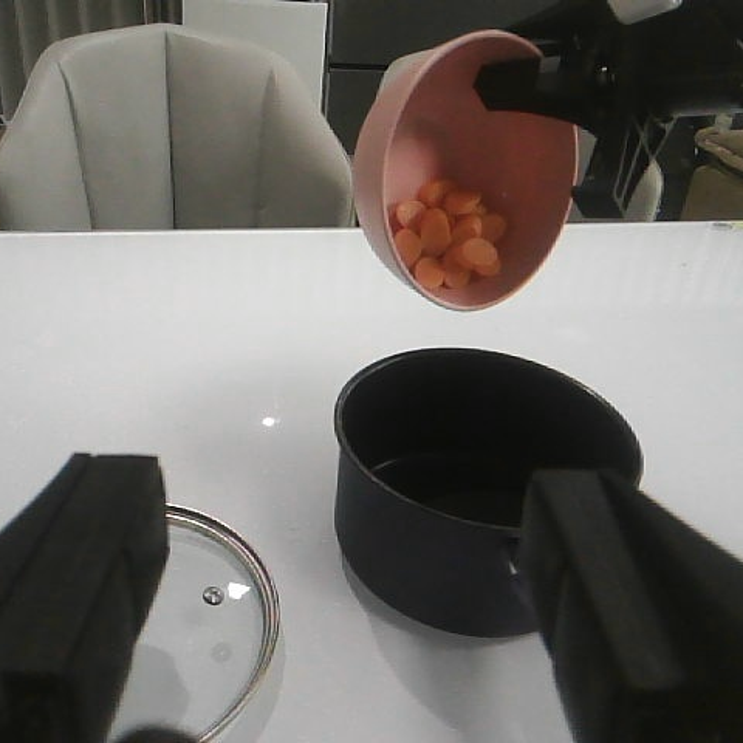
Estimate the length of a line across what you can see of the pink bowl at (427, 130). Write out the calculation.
Actual size ~ 12.5 cm
Edges: (412, 58), (519, 286)
Size in pixels = sqrt((519 - 412)**2 + (286 - 58)**2) = 252 px
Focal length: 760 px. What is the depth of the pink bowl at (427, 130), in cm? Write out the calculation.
Distance from the camera = focal length * actual size / size in pixels = 760 * 12.5 / 252 = 37.7 cm
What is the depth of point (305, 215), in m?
1.100
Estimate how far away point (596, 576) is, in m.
0.088
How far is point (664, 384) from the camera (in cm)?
65.4
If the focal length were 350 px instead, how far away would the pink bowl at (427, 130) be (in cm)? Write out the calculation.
Distance from the camera = focal length * actual size / size in pixels = 350 * 12.5 / 252 = 17.4 cm
